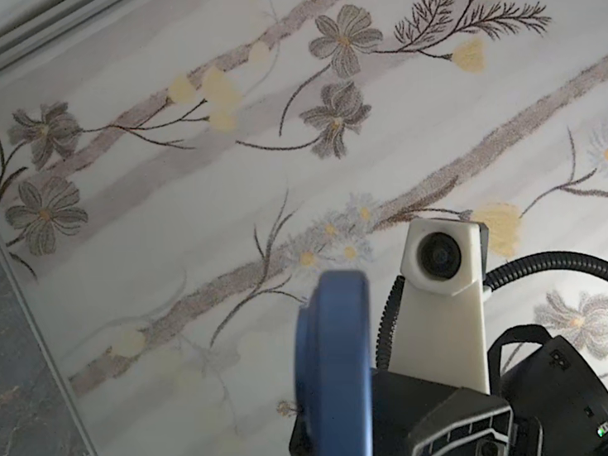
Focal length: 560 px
Between pixel (409, 379) and pixel (197, 76), the lens is nearest to pixel (409, 379).
From the lens, pixel (471, 257) is about 25 cm away.
The depth of pixel (301, 105) is 77 cm.
Seen from the camera, of pixel (504, 165) and pixel (446, 283) the further one is pixel (504, 165).
Pixel (185, 165) lies at roughly 79 cm from the camera.
Taking depth into account, pixel (197, 76) and pixel (409, 379) are 62 cm apart.
The straight-line distance between pixel (185, 165) and pixel (446, 283) is 59 cm.
